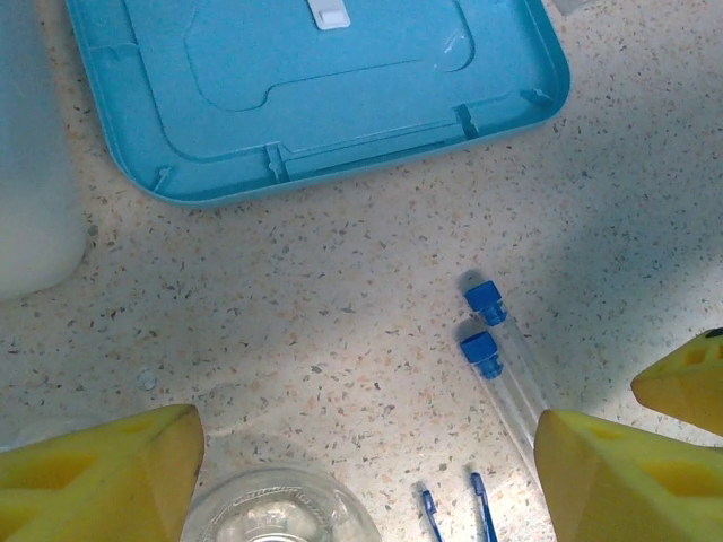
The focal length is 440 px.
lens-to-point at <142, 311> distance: 0.192 meters
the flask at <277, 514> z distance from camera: 0.185 meters
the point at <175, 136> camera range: 0.206 meters
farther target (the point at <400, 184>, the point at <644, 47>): The point at <644, 47>
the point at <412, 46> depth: 0.244 meters
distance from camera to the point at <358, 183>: 0.225 meters
